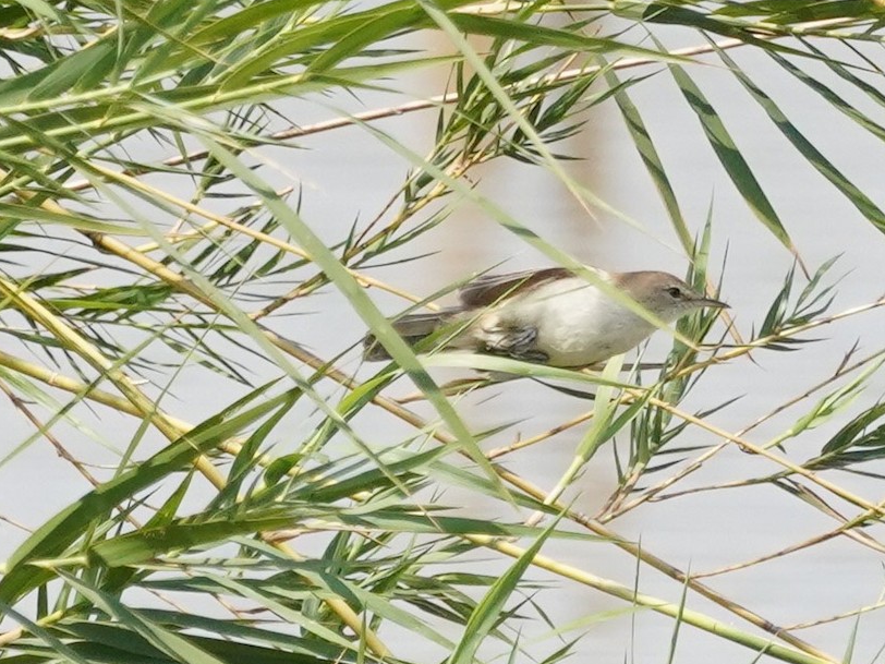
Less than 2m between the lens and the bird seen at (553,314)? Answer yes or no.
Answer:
yes
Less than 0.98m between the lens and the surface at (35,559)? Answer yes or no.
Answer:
yes
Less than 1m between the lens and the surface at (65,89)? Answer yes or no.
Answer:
yes
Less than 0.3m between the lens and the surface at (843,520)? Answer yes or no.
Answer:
no
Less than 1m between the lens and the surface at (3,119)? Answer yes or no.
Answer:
yes
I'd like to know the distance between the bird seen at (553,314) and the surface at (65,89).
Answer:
0.427m
